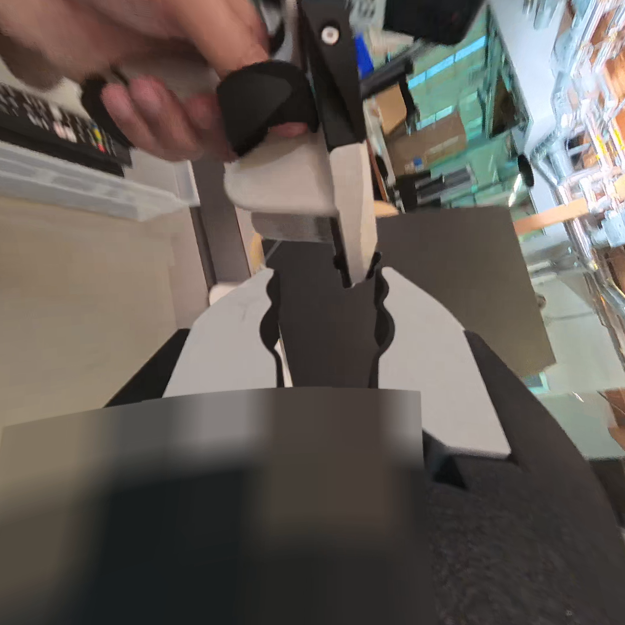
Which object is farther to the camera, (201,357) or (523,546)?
(201,357)

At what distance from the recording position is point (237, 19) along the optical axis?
0.361ft

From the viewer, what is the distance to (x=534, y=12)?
382.0 centimetres

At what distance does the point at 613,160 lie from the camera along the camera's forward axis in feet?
11.675

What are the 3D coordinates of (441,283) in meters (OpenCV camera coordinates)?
(0.197, -0.046, 0.452)

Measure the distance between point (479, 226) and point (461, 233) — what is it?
0.146 ft

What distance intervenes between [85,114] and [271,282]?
1.440 feet

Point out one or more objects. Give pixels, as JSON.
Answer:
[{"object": "black knob", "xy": [336, 260]}, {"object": "clear tray", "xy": [63, 182]}]

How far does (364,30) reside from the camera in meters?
0.165

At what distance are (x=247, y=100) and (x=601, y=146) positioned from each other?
5282 mm

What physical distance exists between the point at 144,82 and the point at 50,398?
0.312 m

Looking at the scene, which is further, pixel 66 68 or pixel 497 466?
pixel 66 68

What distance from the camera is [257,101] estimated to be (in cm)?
10.8

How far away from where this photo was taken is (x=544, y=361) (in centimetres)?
48.9

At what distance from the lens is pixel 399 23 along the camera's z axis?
15.6 cm

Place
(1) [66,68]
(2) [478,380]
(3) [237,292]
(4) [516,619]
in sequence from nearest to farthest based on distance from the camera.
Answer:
1. (4) [516,619]
2. (2) [478,380]
3. (3) [237,292]
4. (1) [66,68]

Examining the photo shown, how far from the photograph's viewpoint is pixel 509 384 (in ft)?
0.242

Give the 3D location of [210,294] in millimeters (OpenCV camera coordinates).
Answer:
(-165, -32, 510)
